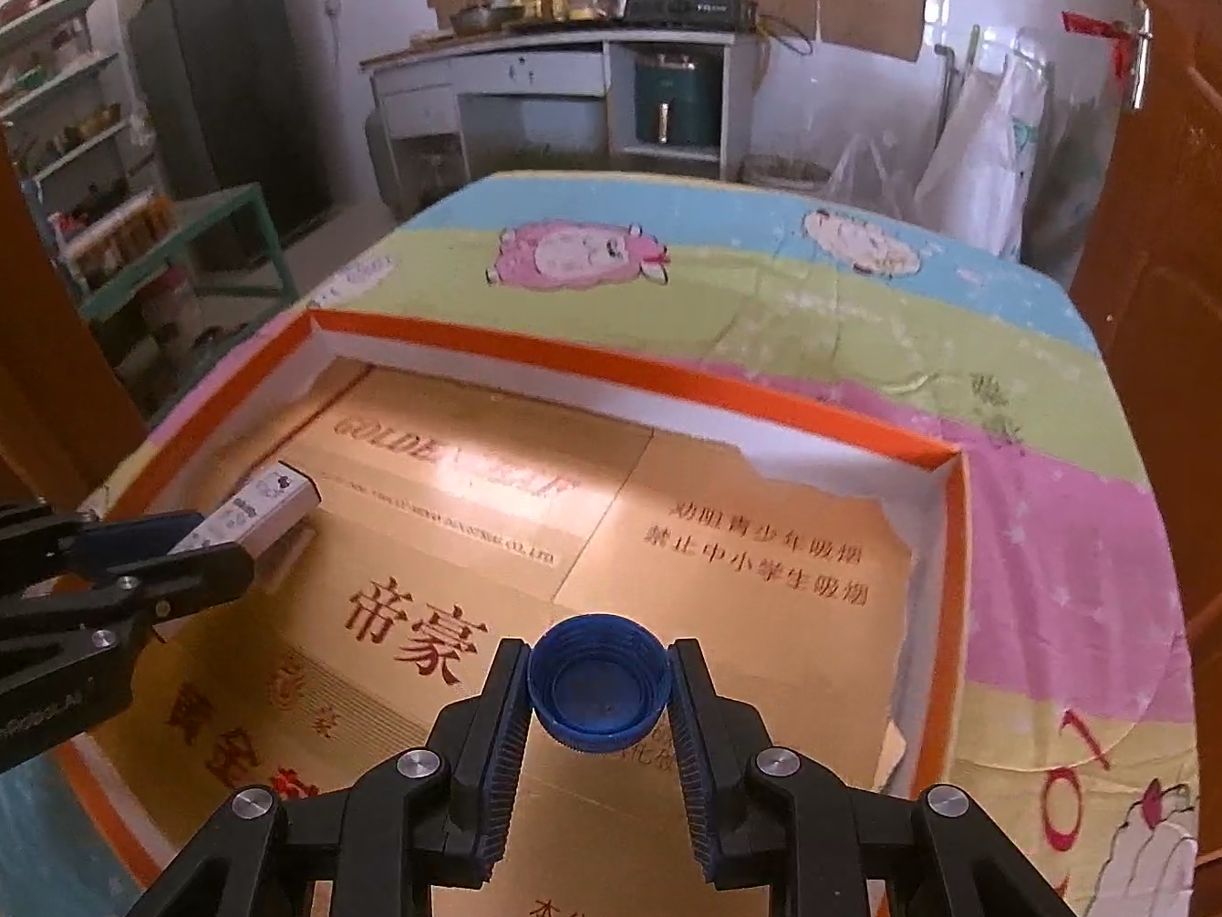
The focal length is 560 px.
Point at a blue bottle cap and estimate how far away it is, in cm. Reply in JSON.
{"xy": [597, 680], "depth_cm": 11.6}
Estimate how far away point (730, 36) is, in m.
0.977
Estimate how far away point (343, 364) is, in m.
0.263
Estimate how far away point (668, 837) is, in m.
0.124
